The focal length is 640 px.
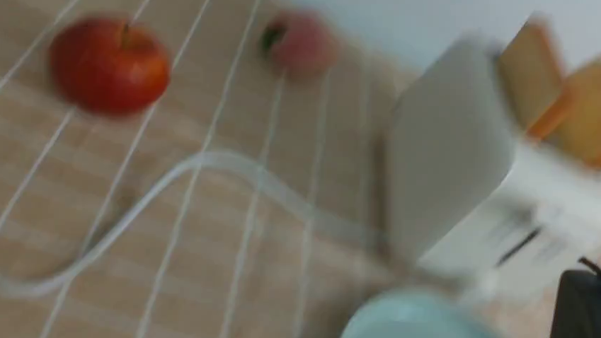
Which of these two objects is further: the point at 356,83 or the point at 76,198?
the point at 356,83

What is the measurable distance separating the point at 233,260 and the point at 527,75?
25.8cm

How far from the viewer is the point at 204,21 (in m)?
0.644

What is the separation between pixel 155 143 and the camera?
49.9 cm

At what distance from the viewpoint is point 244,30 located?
674 millimetres

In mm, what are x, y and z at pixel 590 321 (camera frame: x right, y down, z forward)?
(43, 23, 93)

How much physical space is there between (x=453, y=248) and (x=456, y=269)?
2.7 cm

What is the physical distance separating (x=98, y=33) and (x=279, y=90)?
228 mm

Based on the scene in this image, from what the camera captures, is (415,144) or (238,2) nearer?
(415,144)

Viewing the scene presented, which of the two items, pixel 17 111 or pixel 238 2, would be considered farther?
pixel 238 2

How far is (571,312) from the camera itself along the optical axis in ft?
0.339

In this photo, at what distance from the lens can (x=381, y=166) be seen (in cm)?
64.2

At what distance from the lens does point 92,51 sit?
43.7cm

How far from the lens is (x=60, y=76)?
1.484ft

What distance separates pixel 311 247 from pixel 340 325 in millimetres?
69

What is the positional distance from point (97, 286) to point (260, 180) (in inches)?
6.75

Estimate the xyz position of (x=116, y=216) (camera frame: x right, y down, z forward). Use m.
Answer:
(-0.121, 0.031, 0.435)

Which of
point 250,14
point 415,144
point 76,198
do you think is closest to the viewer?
point 76,198

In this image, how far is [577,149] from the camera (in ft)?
1.540

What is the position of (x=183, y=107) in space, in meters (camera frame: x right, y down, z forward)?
(-0.097, -0.051, 0.543)

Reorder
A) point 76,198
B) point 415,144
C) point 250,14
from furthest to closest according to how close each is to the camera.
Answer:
point 250,14, point 415,144, point 76,198

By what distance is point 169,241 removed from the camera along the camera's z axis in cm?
44.3

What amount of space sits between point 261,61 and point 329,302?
280 millimetres
